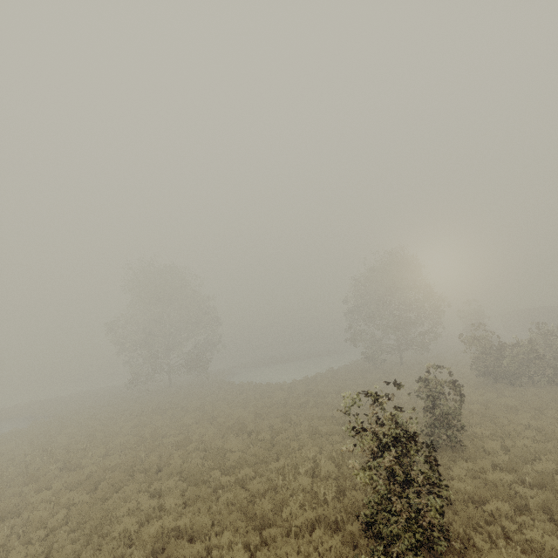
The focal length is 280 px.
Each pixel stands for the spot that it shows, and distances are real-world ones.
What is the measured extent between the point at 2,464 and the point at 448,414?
75.9 feet

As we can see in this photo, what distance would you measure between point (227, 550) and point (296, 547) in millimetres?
1912

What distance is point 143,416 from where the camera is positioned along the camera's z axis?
2277 centimetres

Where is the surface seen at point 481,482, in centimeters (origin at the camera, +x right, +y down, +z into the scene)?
(673, 676, 927)

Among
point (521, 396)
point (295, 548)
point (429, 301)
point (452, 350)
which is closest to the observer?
point (295, 548)

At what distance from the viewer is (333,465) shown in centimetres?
1111

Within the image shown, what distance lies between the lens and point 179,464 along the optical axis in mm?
12867

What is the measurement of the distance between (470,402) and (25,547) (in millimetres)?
21447

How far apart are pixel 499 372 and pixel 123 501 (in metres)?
24.7

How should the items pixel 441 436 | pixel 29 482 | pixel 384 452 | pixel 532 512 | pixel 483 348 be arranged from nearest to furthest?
pixel 384 452, pixel 532 512, pixel 441 436, pixel 29 482, pixel 483 348

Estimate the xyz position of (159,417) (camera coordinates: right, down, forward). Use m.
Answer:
(-9.51, 10.97, 22.14)

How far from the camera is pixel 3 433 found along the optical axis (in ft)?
78.0

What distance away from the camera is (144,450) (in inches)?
628

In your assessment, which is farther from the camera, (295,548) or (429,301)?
(429,301)

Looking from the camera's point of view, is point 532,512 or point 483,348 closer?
point 532,512

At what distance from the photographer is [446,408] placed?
11.8 metres

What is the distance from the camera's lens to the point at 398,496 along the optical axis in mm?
6277

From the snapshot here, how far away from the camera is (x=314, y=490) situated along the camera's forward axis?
931 centimetres

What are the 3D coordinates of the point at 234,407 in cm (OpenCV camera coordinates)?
(-377, 1080, 2342)

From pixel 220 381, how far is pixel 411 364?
1036 inches

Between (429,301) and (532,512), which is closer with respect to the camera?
(532,512)
